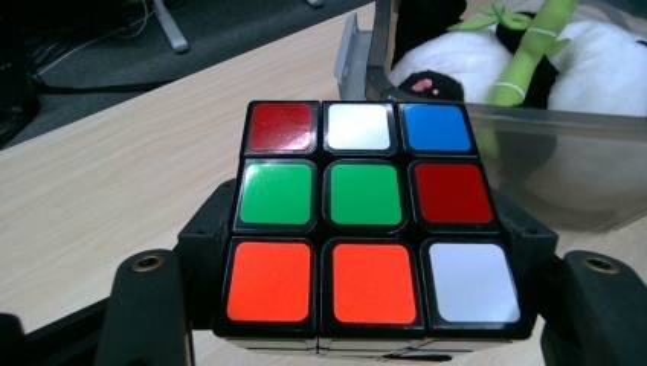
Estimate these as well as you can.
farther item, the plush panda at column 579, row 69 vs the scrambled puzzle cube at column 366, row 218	The plush panda.
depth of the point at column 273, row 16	173.1 cm.
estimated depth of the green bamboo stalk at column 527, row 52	20.4 cm.
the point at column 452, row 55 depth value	22.4 cm.
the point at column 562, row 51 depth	21.9 cm.
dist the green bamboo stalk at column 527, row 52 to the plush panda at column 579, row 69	3.5 cm.
